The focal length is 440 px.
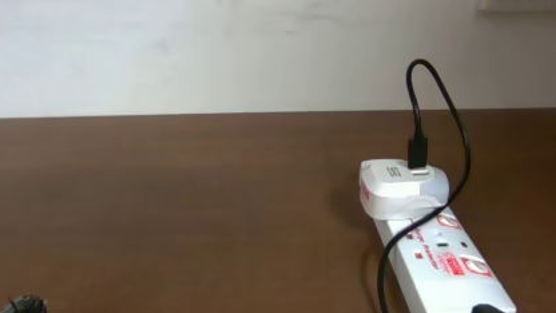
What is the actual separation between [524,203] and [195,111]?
423 millimetres

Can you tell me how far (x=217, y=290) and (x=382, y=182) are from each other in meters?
0.158

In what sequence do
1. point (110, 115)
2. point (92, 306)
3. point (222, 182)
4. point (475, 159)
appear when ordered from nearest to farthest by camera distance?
point (92, 306), point (222, 182), point (475, 159), point (110, 115)

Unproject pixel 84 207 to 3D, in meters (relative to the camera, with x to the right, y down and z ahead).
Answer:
(-0.189, 0.050, 0.416)

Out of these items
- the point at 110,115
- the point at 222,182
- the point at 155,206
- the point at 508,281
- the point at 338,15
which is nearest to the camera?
the point at 508,281

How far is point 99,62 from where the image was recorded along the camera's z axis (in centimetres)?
57.7

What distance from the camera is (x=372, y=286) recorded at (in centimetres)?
33.4

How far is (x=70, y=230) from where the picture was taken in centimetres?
38.4

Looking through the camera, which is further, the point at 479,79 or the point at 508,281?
the point at 479,79

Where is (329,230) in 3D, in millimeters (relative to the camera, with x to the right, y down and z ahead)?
(46, 67, 393)

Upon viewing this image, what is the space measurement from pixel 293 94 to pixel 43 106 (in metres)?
0.355

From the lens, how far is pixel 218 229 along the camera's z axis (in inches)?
15.40

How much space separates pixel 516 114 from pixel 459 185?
261 millimetres

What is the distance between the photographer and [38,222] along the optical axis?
39.3cm

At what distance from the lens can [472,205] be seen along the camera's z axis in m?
0.434

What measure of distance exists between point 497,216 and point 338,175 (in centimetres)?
15.9

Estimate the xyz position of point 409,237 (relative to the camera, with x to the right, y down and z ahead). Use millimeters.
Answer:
(104, 64, 347)

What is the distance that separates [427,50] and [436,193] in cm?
31.3

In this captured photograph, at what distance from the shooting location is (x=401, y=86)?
24.73 inches

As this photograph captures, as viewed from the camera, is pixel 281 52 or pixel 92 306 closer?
pixel 92 306

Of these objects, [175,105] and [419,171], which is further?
[175,105]

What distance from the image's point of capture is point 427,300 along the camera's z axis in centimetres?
28.9

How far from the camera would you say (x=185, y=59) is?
1.923ft
